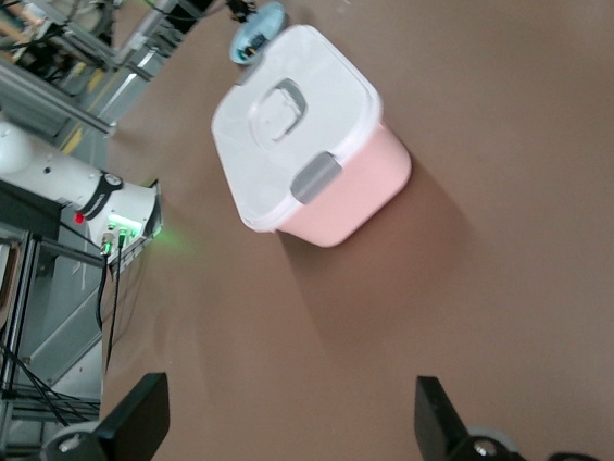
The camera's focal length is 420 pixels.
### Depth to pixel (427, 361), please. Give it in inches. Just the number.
18.7

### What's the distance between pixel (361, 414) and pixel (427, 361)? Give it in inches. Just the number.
4.2

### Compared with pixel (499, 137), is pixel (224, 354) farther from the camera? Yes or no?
yes

